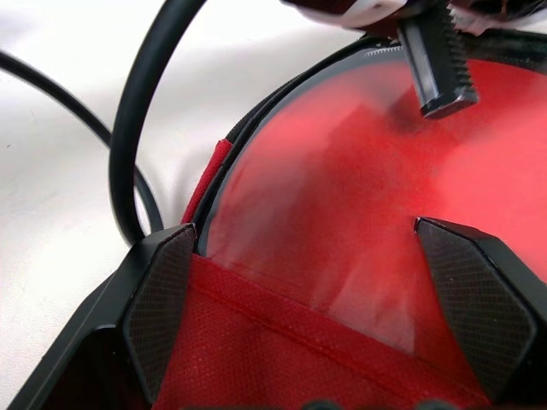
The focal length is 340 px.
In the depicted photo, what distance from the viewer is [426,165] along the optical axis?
11.2 centimetres

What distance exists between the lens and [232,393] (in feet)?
0.270

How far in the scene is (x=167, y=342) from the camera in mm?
77

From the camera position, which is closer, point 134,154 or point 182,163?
point 134,154

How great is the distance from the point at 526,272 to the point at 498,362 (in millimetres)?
18

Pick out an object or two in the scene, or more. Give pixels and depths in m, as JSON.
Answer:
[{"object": "red-rubber table tennis paddle", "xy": [359, 196], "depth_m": 0.111}]

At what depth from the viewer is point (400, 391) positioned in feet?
0.246

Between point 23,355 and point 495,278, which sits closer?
point 495,278

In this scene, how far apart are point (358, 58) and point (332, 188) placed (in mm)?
59

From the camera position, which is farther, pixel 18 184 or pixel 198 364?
pixel 18 184

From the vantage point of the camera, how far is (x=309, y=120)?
0.409 feet

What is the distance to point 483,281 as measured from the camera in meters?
0.070

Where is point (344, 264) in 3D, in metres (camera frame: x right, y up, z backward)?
(0.022, -0.017, -0.098)

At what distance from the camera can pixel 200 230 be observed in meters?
0.107

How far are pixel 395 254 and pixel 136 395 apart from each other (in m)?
0.075

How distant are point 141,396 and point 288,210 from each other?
0.065 metres

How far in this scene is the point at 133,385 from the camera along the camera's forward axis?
0.208 ft

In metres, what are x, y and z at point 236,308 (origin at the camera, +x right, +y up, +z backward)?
(-0.009, -0.028, -0.092)
